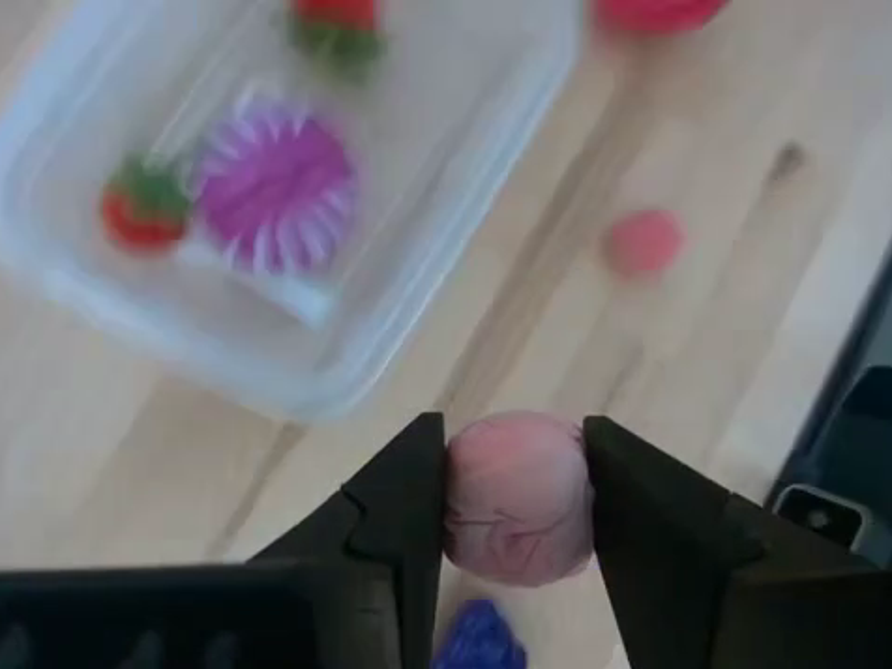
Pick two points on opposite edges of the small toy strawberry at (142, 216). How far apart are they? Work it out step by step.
Physical size: about 2.9 cm
Edge pixels: (132, 249), (158, 167)
Size in the image = sqrt((158 - 132)^2 + (249 - 167)^2) = 86 px
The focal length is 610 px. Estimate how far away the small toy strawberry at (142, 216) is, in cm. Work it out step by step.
Distance = focal length * physical size / size in the image = 610 * 2.9 / 86 = 20.6 cm
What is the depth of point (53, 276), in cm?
20.5
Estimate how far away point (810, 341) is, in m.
0.318
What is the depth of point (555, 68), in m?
0.259
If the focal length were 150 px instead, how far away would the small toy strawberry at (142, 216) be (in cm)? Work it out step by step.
Distance = focal length * physical size / size in the image = 150 * 2.9 / 86 = 5.1 cm
